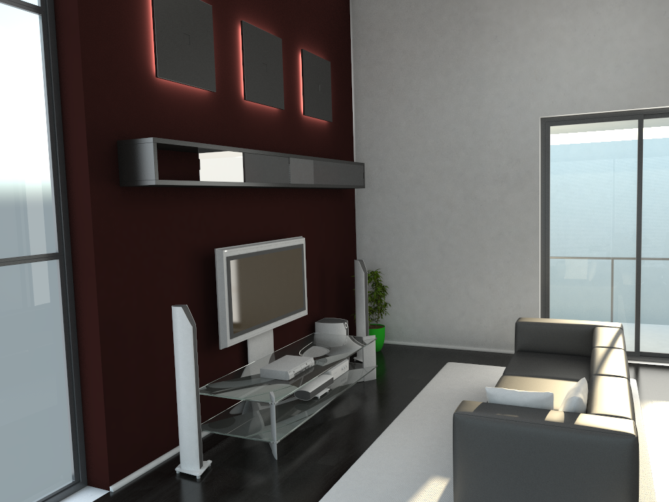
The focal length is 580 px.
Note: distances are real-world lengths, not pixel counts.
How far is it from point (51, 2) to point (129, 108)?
2.48ft

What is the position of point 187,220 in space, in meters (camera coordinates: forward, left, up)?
(4.47, 1.13, 0.23)

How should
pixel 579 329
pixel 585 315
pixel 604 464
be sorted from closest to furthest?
pixel 604 464 → pixel 579 329 → pixel 585 315

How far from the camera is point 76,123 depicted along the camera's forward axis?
142 inches

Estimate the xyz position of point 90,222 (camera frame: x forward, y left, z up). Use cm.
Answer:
(364, 153, 18)

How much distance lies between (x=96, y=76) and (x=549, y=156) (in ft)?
16.0

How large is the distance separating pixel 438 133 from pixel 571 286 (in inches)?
92.1

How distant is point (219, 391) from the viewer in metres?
4.39

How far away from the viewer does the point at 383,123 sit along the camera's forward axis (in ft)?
23.6

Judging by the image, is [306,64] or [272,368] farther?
[306,64]

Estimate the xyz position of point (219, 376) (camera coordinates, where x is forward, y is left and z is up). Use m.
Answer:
(4.85, 0.97, -1.05)

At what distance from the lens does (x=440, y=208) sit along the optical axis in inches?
276

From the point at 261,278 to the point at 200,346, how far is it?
2.63 ft

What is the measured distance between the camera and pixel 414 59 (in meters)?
6.97

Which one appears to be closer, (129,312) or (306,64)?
(129,312)

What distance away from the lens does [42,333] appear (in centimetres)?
356

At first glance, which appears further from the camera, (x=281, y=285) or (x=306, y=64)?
(x=306, y=64)

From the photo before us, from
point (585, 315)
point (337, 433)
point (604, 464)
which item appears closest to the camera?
point (604, 464)

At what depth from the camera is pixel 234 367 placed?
5.05 m

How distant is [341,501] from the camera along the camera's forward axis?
356cm

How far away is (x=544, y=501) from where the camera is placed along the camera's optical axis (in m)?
3.02

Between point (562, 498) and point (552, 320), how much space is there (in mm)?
2649

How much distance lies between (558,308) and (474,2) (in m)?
3.63
